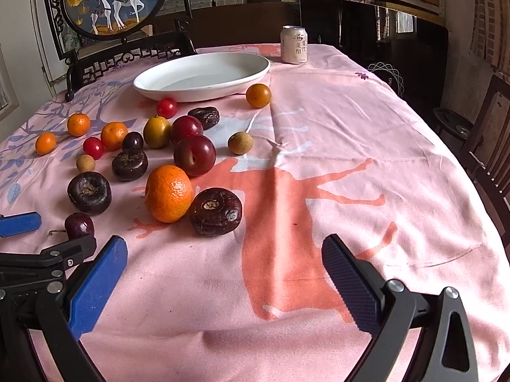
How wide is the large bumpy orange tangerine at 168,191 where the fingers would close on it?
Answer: I'd put it at 3.8 cm.
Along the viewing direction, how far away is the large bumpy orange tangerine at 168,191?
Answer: The large bumpy orange tangerine at 168,191 sits about 16.6 cm away.
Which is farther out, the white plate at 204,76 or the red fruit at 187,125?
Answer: I think the white plate.
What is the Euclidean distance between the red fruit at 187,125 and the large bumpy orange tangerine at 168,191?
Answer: approx 10.6 cm
